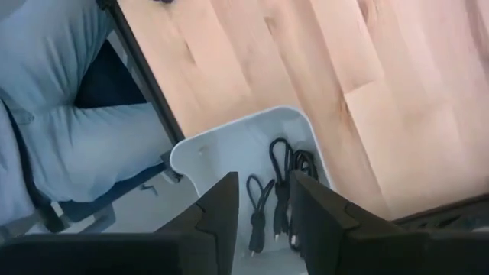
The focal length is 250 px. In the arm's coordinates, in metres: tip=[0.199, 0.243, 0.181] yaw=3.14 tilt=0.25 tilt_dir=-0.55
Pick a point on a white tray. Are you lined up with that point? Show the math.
White tray: at (228, 145)
Going straight down, the gripper lands at: (287, 119)
Gap right in the image ≈ -0.071 m
Gap up in the image ≈ -0.035 m
Image right, in the arm's axes = (cos(yaw), sin(yaw)) = (cos(3.14), sin(3.14)) = (-1.000, 0.002)
Image up, in the arm's axes = (-sin(yaw), cos(yaw)) = (-0.002, -1.000)
Move = gap right × image right + gap up × image up = -0.071 × (-1.000, 0.002) + (-0.035) × (-0.002, -1.000) = (0.071, 0.035) m
Target = tip + move = (0.199, 0.243) + (0.071, 0.035) = (0.270, 0.278) m
Distance to move = √(0.071² + 0.035²) = 0.079 m
Lined up (within 0.02 m)? 0.079 ≥ 0.02, so no
